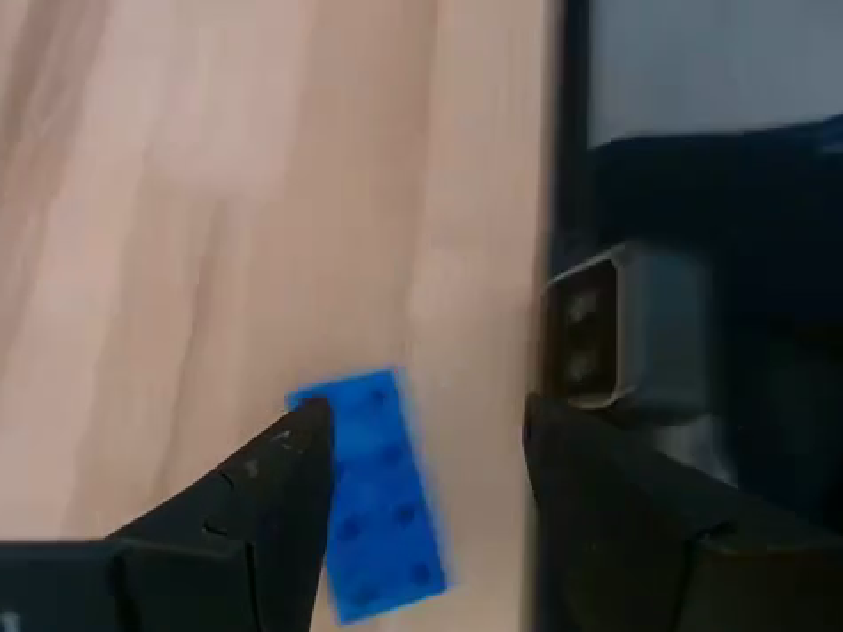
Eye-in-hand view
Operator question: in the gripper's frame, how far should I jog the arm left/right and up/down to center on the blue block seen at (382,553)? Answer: 0.8 centimetres left; 5.3 centimetres down
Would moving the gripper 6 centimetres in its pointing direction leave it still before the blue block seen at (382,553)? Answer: nope
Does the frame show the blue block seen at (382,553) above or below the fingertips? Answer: below
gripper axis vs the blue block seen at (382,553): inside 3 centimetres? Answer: nope
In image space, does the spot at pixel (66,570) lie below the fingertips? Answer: yep
